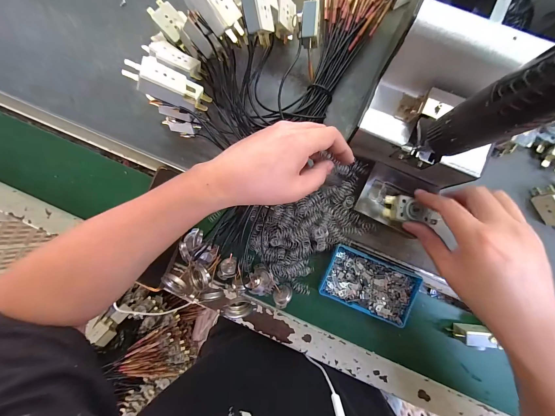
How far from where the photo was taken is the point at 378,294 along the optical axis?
1.081ft

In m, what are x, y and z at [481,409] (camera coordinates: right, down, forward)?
(0.263, 0.260, 0.323)

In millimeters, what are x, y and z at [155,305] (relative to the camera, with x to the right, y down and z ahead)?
(-292, 233, 598)

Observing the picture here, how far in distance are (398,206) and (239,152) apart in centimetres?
18.3

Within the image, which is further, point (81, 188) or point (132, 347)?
point (132, 347)

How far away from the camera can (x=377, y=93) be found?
9.88 inches

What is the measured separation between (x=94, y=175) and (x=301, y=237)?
340mm

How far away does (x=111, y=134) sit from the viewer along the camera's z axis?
35.2 cm

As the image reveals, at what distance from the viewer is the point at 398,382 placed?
0.33 m

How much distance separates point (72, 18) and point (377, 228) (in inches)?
20.61

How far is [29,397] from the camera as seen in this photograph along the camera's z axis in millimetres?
161

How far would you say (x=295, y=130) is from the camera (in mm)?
222

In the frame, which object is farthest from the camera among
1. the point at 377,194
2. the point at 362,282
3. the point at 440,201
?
the point at 362,282

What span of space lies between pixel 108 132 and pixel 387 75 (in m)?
0.36

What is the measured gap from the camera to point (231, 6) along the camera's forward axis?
221 mm

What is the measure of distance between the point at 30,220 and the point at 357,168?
48.0 centimetres

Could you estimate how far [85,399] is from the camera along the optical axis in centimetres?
18.1

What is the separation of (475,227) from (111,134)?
1.444 ft

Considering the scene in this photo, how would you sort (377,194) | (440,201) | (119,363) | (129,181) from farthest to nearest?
(119,363), (129,181), (377,194), (440,201)

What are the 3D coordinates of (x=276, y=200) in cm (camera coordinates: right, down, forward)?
(-0.1, -0.7, 21.9)

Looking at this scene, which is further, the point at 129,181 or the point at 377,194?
the point at 129,181

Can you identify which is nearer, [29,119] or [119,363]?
[29,119]

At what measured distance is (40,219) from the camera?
0.38 metres
